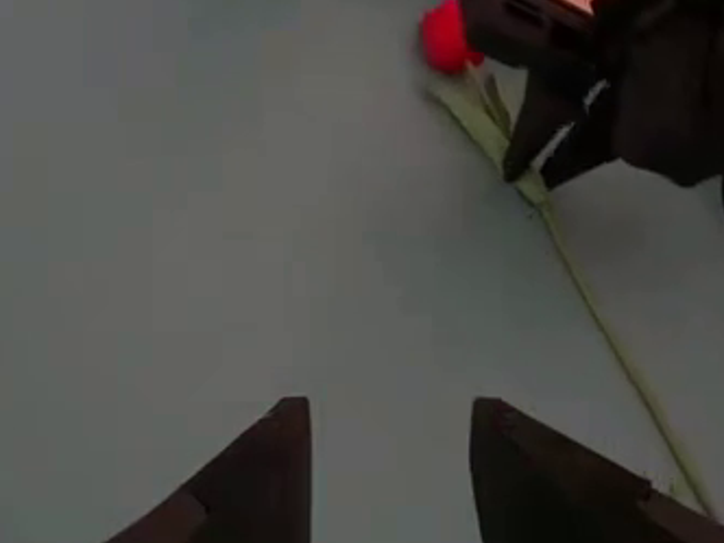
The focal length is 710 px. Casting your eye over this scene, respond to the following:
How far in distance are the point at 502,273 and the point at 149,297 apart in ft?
0.590

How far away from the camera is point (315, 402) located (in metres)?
0.282

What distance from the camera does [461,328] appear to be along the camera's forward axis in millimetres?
334

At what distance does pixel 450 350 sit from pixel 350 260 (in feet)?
0.203

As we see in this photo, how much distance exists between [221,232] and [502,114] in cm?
20.5

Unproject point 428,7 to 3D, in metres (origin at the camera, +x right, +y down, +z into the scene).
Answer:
(0.043, -0.172, 0.473)

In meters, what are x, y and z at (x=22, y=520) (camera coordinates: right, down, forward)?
(-0.109, 0.080, 0.216)

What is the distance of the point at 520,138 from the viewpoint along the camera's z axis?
14.99 inches

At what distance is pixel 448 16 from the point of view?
42.5 centimetres

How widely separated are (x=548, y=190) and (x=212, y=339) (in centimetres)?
22.8

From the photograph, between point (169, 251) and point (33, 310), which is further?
point (169, 251)

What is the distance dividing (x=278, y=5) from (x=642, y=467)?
12.41 inches

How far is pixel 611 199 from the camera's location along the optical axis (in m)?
0.438

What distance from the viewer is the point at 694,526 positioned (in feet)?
0.218

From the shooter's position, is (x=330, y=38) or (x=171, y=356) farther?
(x=330, y=38)

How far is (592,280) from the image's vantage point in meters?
0.390

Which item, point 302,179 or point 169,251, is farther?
point 302,179

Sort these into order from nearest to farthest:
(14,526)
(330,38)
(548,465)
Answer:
(548,465) < (14,526) < (330,38)

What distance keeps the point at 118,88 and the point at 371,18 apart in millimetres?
176

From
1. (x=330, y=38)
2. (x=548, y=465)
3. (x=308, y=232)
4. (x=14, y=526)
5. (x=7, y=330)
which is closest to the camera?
(x=548, y=465)

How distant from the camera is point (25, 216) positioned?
27.6cm

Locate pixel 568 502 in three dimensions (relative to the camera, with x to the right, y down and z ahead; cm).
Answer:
(2.1, 2.4, 7.2)

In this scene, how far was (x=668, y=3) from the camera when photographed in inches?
12.37
